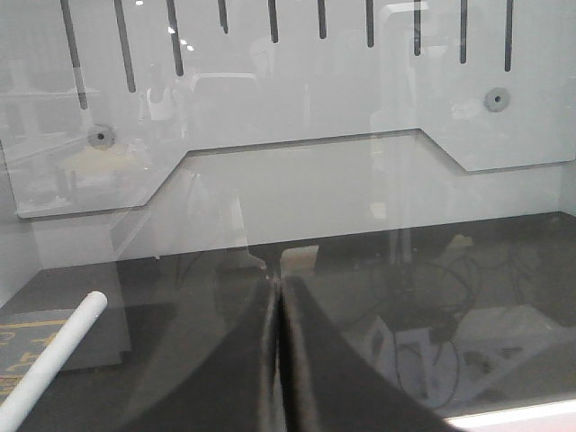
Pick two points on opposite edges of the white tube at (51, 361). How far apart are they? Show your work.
True span ≈ 3.0 cm
Endpoints: (41, 355), (60, 368)
Apparent span = √((60 − 41)² + (368 − 355)²) = 23 px
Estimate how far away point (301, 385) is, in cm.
7.0
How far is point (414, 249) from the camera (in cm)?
91.5
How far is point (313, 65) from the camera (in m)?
0.918
